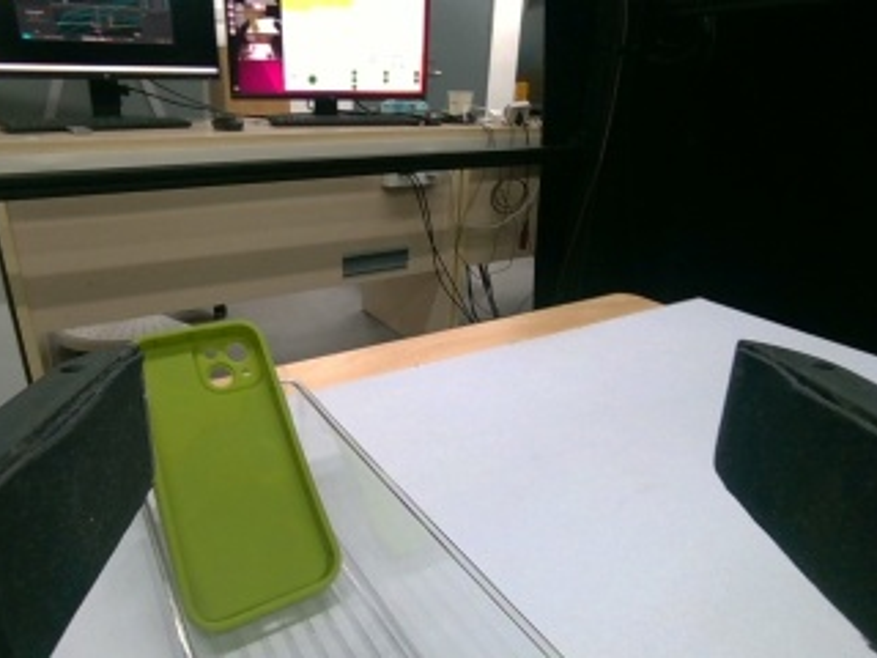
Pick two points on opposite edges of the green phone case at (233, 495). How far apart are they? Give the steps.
True span ≈ 15.0 cm
Edges: (180, 333), (271, 608)
Apparent span = √((271 − 180)² + (608 − 333)²) = 290 px
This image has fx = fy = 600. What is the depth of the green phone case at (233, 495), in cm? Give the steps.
Depth = focal length × true span / apparent span = 600 × 15.0 / 290 = 31.0 cm
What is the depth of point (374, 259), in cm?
172.0
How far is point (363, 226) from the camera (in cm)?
166.0
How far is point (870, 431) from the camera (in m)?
0.066
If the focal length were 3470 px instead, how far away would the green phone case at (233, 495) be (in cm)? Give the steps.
Depth = focal length × true span / apparent span = 3470 × 15.0 / 290 = 179.5 cm
